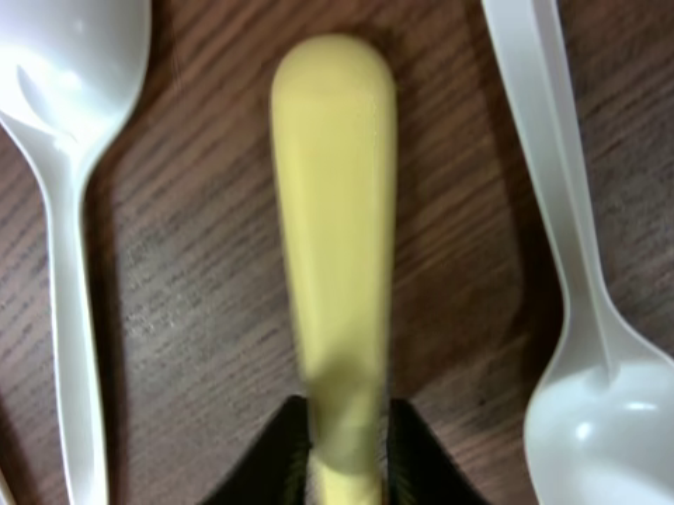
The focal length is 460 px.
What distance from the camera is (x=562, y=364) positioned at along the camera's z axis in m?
0.09

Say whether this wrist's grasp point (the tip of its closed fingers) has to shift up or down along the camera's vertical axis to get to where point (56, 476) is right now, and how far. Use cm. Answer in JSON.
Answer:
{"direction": "down", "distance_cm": 2.7}

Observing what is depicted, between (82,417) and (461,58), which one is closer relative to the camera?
(461,58)

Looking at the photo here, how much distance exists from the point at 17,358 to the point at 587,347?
0.13 meters

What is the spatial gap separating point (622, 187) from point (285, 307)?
72mm

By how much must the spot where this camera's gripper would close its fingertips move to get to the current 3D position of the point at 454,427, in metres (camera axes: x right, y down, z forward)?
(0.025, 0.006, 0.009)

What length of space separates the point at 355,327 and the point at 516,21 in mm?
62

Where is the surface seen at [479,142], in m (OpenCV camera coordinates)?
(0.027, -0.021, 0.086)

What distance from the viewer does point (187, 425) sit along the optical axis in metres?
0.11

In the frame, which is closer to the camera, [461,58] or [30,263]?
[461,58]

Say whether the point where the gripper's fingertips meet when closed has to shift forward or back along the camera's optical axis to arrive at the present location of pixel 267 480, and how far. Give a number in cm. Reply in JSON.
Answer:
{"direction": "back", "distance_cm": 3.4}

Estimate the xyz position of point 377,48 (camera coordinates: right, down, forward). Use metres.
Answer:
(0.007, -0.038, 0.084)

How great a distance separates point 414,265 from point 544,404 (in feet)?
0.13

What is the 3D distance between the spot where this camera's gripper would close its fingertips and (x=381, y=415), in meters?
0.008

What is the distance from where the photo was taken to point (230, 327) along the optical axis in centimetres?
10.5

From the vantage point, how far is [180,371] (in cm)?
11.0

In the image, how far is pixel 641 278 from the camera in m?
0.09

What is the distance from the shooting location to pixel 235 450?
11.4 centimetres

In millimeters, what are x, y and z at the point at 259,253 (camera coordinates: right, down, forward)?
(-17, 0, 99)

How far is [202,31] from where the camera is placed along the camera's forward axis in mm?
88

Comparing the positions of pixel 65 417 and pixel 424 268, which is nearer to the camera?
pixel 424 268

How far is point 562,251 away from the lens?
0.09 meters

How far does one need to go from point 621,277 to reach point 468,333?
0.03m

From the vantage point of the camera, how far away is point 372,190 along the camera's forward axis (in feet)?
0.27

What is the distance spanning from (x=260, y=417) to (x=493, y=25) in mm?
97
